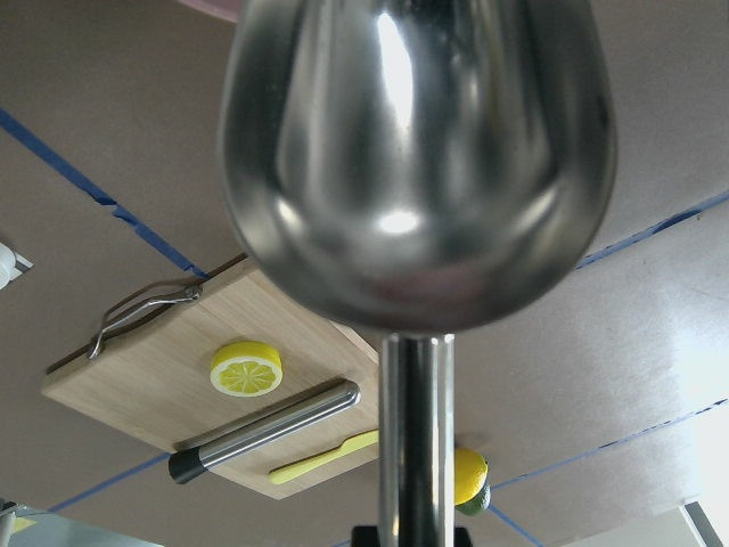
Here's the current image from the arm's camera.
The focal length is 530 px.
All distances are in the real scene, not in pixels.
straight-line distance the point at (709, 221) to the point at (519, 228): 0.44 m.
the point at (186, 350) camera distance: 0.43 m.
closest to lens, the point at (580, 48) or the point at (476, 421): The point at (580, 48).
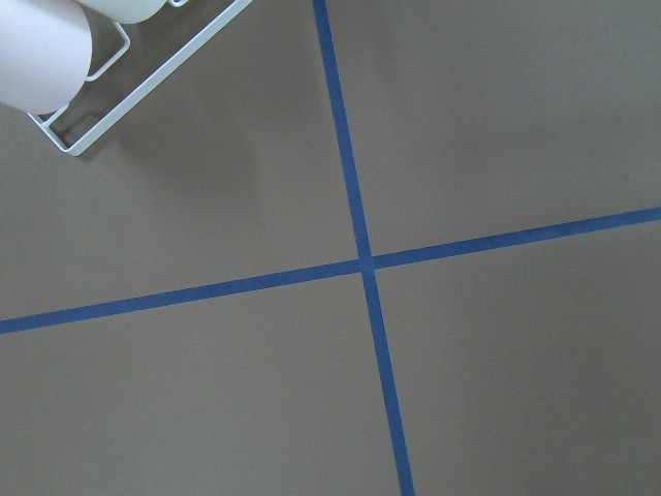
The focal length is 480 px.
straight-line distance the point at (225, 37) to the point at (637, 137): 0.31 m.
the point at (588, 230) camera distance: 0.35 m.
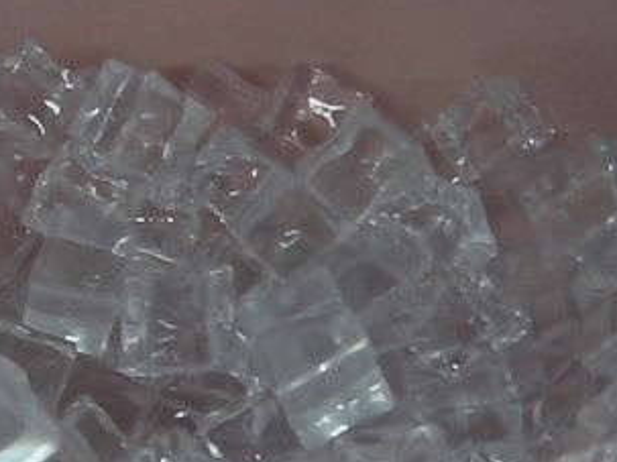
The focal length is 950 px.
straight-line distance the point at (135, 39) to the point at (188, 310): 0.08 m.
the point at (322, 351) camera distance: 0.19 m.
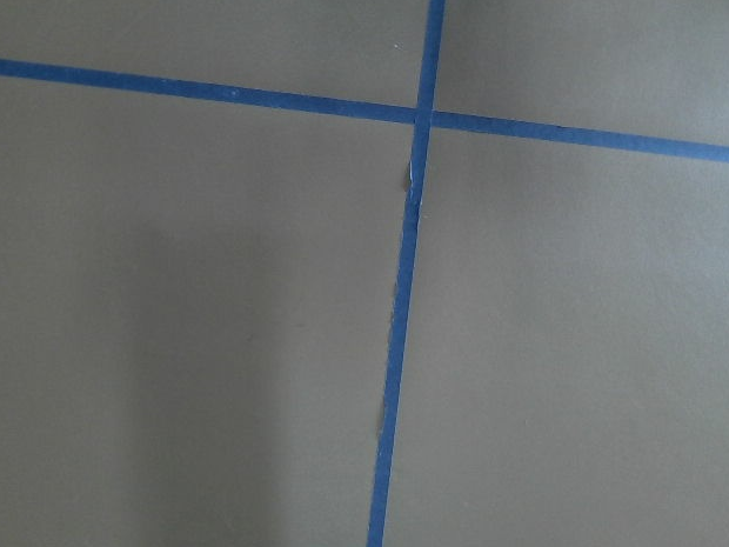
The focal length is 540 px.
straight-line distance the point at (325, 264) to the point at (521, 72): 0.17 m.
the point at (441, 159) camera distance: 0.34 m.
